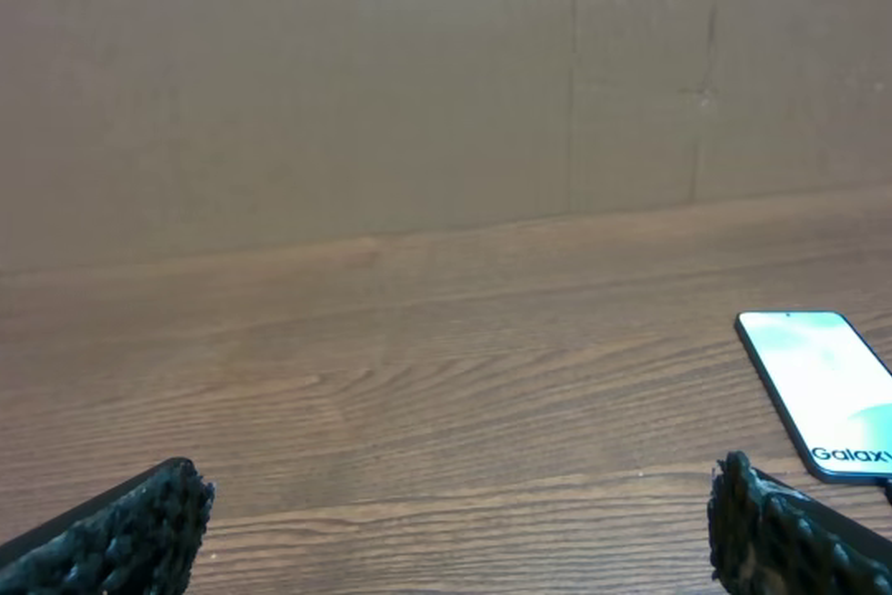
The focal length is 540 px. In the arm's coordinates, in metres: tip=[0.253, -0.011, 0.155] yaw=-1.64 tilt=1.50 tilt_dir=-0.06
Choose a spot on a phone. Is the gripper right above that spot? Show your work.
Phone: pixel (866, 437)
Where the gripper would land: below the image
Offset right in the image ≈ 0.220 m
Offset up in the image ≈ 0.161 m
Image right, in the arm's axes = (cos(yaw), sin(yaw)) = (cos(-1.64), sin(-1.64)) = (-0.069, -0.998)
Image up, in the arm's axes = (-sin(yaw), cos(yaw)) = (0.998, -0.069)
Move = offset right × image right + offset up × image up = 0.220 × (-0.069, -0.998) + 0.161 × (0.998, -0.069) = (0.145, -0.231) m
Target = tip + move = (0.253, -0.011) + (0.145, -0.231) = (0.398, -0.242) m
Distance to move = √(0.145² + (-0.231)²) = 0.273 m
Lined up (within 0.02 m)? 0.273 ≥ 0.02, so no
